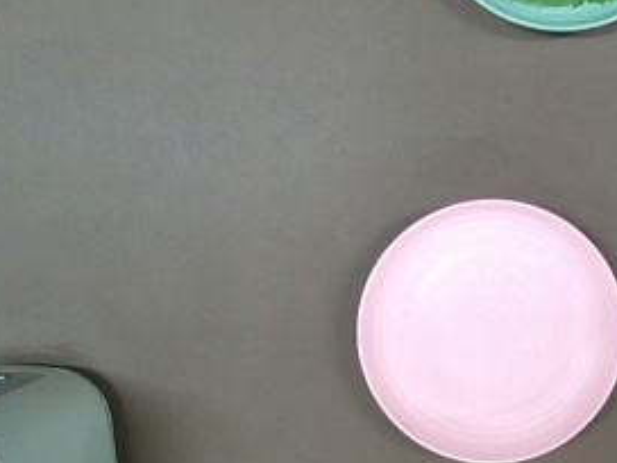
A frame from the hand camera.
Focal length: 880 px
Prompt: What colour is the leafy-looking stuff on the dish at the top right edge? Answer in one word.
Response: Green

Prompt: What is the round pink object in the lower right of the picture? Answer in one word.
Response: Plate

Prompt: What depth would a depth sensor at the camera report for the pink plate located at x=488, y=332? Answer in centimeters. No need to be exact.
Response: The scene depth at the pink plate located at x=488, y=332 is 66 centimetres.

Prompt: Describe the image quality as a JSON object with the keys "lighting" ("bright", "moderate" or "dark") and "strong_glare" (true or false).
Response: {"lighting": "moderate", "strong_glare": false}

